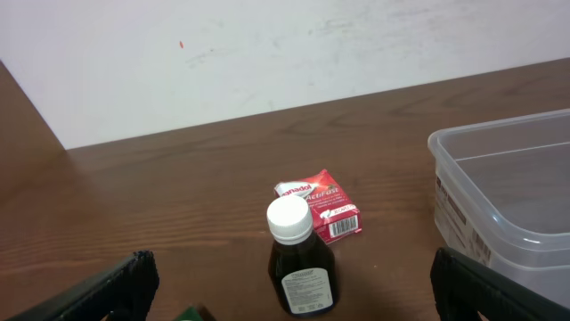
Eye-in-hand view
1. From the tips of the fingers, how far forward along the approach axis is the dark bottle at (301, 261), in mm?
Around 83 millimetres
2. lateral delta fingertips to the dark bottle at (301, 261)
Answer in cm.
Right 1.1 centimetres
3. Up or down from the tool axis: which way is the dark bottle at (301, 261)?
Down
